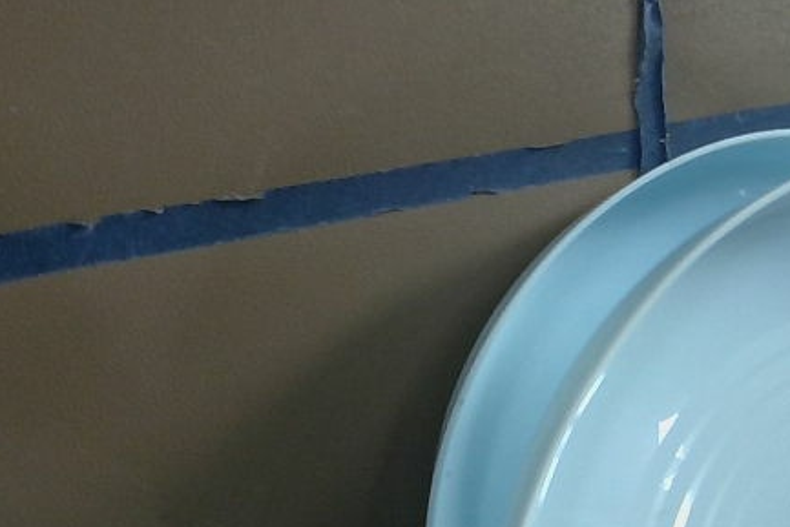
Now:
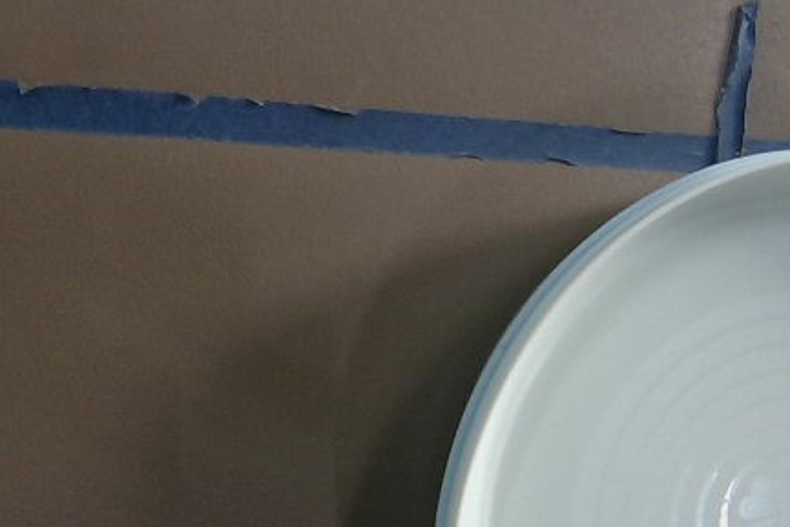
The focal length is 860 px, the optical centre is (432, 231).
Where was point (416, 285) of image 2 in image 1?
[361, 351]
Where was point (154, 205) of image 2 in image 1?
[73, 340]
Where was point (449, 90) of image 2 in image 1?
[354, 149]
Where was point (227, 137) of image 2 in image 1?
[132, 254]
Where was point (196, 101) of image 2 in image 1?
[90, 225]
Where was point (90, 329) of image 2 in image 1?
[39, 476]
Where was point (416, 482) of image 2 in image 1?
out of view
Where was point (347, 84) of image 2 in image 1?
[246, 170]
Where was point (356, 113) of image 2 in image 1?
[263, 197]
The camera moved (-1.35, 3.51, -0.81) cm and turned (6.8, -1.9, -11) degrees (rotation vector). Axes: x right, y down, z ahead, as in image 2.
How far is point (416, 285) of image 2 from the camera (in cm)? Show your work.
Match in image 1: (361, 351)
Lens distortion: small
Corrected for the turn = (361, 351) rotated by (-6.8, 1.9, 11) degrees = (356, 443)
Shift in y = 443 - 285 = 158 px
Pixels from centre = 443 - 231 = 212 px
Depth = (focal length × move down - pixels from centre × move ahead) / shift = (860 × 3.51 - 212 × (-0.81)) / 158 = (3018.6 - (-171.72)) / 158 = 3190.32 / 158 = 20.2 cm
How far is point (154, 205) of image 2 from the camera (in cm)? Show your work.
Match in image 1: (73, 340)
Lens distortion: small
Corrected for the turn = (73, 340) rotated by (-6.8, 1.9, 11) degrees = (76, 374)
Shift in y = 374 - 205 = 169 px
Pixels from centre = 374 - 231 = 143 px
Depth = (focal length × move down - pixels from centre × move ahead) / shift = (860 × 3.51 - 143 × (-0.81)) / 169 = (3018.6 - (-115.83)) / 169 = 3134.43 / 169 = 18.5 cm
